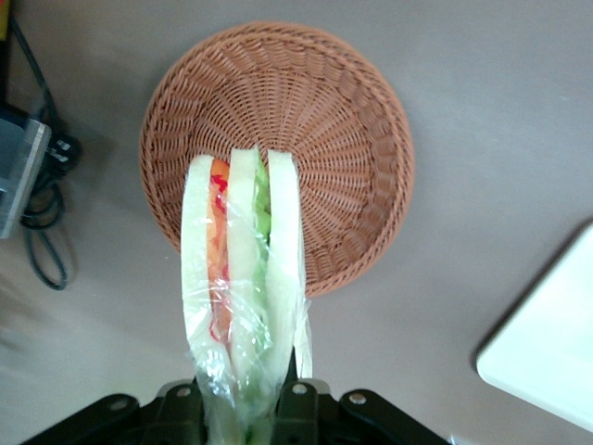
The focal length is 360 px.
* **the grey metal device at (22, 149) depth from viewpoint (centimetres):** 37
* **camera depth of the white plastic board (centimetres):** 48
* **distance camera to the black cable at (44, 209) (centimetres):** 47
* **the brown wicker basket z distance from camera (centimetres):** 39
